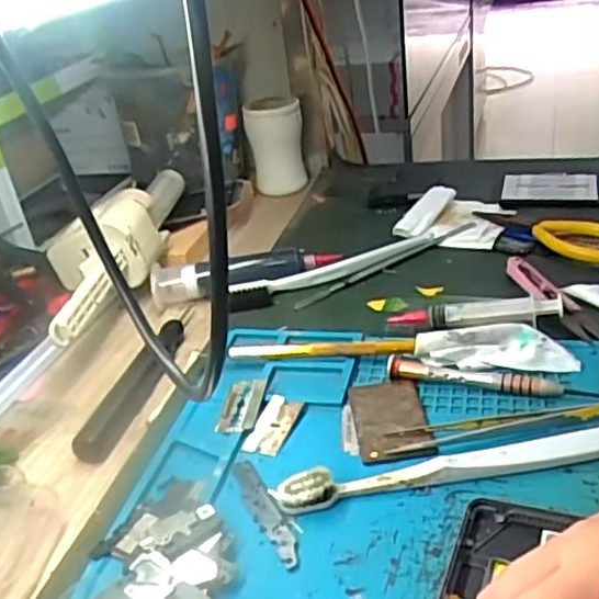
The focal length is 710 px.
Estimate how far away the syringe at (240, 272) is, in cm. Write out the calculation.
Edge pixels: (150, 283), (341, 258)
Physical size ≈ 13.8 cm
Apparent size = √((341 − 150)² + (283 − 258)²) = 193 px
Distance from the camera = focal length × physical size ÷ apparent size = 710 × 13.8 ÷ 193 = 50.8 cm
